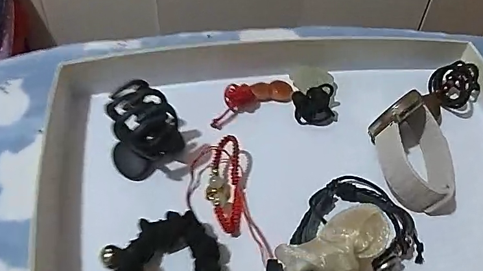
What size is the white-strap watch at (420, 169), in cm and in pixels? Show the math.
Actual span ~ 7.1 cm
Endpoints: (389, 107), (440, 208)
Span in pixels = sqrt((440 - 389)**2 + (208 - 107)**2) = 113 px
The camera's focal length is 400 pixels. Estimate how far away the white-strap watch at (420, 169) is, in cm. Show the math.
Distance from the camera = focal length * actual span / span in pixels = 400 * 7.1 / 113 = 25.1 cm
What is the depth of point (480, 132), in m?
0.300
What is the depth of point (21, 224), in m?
0.206
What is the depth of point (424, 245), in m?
0.237
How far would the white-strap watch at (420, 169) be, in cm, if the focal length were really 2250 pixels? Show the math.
Distance from the camera = focal length * actual span / span in pixels = 2250 * 7.1 / 113 = 141.4 cm
